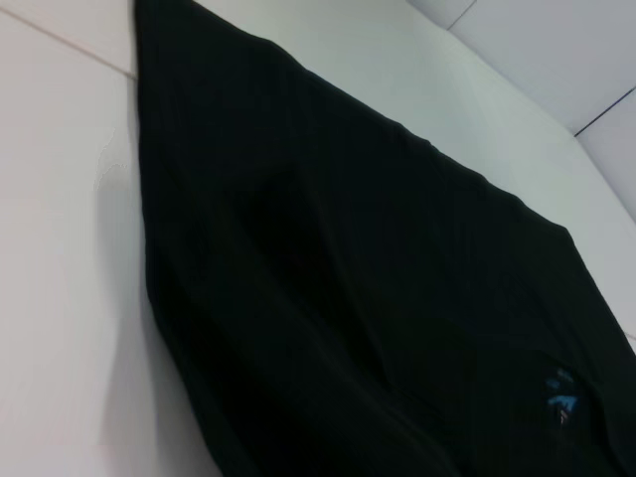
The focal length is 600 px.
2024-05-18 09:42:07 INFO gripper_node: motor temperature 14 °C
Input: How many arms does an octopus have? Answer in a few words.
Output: Eight arms
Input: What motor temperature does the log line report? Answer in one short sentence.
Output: The log reports a motor temperature of 14 °C.
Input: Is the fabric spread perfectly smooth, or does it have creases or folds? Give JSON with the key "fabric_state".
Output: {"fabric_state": "has creases or folds"}
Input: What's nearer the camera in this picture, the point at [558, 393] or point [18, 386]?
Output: point [18, 386]
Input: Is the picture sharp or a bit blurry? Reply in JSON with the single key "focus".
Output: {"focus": "a bit blurry"}
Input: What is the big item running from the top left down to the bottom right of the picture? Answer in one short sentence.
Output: It is a piece of black fabric, possibly a garment.
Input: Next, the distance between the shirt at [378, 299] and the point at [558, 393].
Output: 0.169 meters
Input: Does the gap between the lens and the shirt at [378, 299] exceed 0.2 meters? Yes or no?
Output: yes
